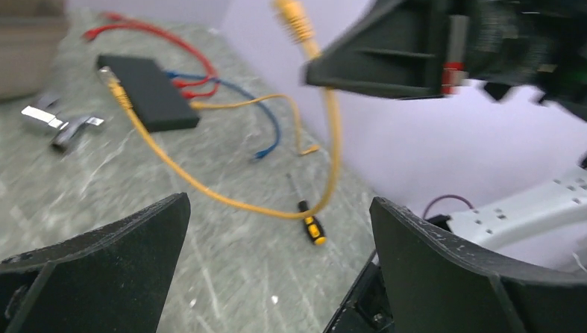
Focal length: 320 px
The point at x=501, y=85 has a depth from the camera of 28.2 centimetres.
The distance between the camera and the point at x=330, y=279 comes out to 48.2 centimetres.
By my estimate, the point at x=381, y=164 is 78.7 centimetres from the camera.
